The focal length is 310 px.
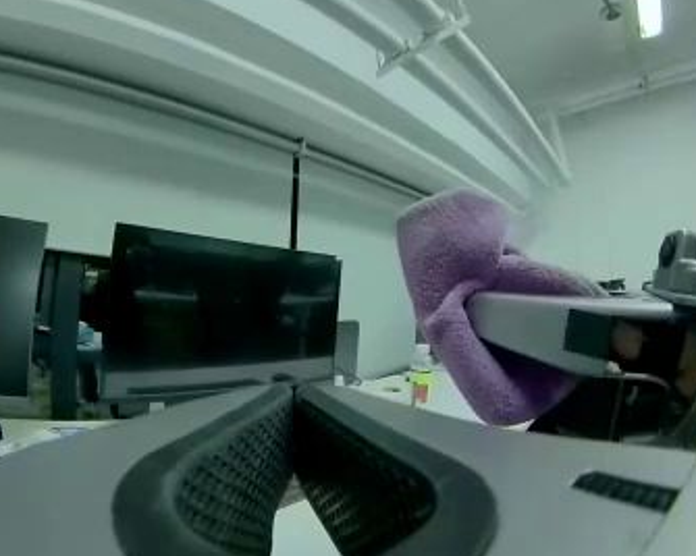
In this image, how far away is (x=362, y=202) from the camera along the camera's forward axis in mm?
1739

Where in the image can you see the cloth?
(451, 247)

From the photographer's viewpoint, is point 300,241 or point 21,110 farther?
point 300,241

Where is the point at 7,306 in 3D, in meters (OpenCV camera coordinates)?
(-0.562, 0.072, 0.350)

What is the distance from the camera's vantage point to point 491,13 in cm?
195.0

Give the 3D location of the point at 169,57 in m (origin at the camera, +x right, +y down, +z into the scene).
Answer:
(-0.568, -0.717, 0.760)

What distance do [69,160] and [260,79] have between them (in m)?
0.756

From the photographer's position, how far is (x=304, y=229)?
1438 mm

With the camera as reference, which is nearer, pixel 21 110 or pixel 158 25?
pixel 21 110

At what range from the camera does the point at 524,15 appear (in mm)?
1936

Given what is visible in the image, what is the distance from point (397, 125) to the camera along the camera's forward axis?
162.1 centimetres

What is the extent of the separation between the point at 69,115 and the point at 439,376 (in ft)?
5.914

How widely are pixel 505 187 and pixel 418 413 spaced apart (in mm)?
3065

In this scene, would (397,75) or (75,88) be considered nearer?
(75,88)

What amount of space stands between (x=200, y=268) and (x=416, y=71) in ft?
4.111

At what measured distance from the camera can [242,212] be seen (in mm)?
1204

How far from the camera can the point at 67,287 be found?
78.3 cm

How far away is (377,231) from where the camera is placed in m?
1.819
